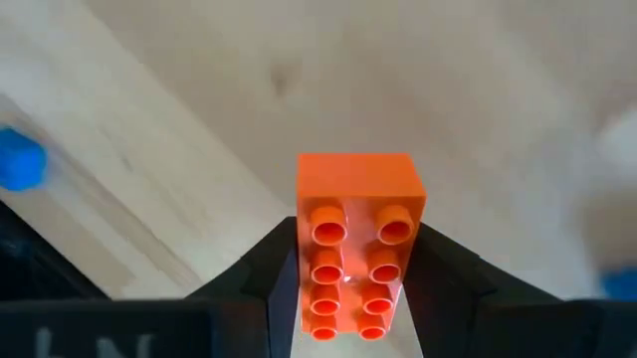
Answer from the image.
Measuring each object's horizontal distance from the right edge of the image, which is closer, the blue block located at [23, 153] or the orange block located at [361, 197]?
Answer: the orange block
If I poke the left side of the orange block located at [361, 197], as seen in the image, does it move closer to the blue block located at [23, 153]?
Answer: no
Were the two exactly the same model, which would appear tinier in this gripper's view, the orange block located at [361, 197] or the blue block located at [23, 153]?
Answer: the blue block
